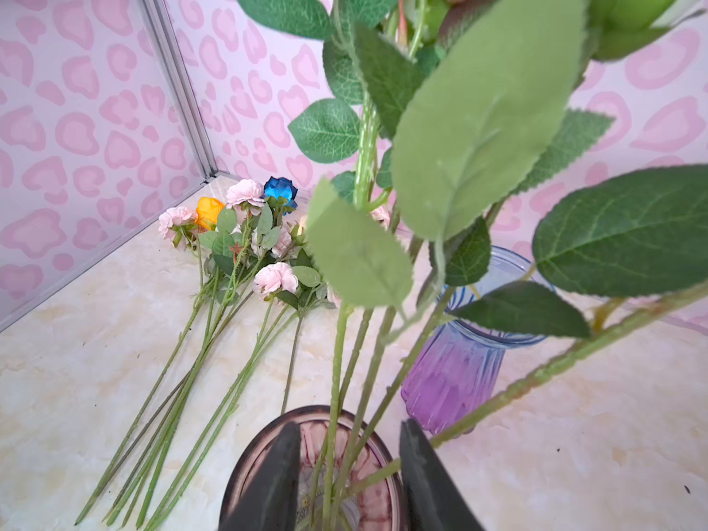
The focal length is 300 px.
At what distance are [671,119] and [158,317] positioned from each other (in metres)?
0.763

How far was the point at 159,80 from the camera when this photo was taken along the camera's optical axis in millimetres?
641

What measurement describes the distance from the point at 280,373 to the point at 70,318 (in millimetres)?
369

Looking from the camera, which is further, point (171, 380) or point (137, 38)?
point (137, 38)

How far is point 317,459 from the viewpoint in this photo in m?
0.193

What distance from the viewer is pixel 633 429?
1.256 feet

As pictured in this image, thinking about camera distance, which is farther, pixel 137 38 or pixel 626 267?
pixel 137 38

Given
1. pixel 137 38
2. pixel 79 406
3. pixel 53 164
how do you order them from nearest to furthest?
pixel 79 406, pixel 53 164, pixel 137 38

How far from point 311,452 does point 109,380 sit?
0.386 m

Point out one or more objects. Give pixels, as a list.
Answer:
- mauve glass vase (247, 464)

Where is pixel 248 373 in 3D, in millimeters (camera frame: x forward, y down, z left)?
(415, 142, 150)

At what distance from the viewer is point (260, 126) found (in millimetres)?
659

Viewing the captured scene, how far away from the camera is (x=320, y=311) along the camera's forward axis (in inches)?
19.37

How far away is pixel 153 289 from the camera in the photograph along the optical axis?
51.7 centimetres

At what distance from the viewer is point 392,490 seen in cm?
16.1

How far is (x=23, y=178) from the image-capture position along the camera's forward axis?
496 millimetres

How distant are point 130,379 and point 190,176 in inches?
21.25

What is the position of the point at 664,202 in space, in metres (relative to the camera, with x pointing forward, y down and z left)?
(0.093, -0.018, -0.095)
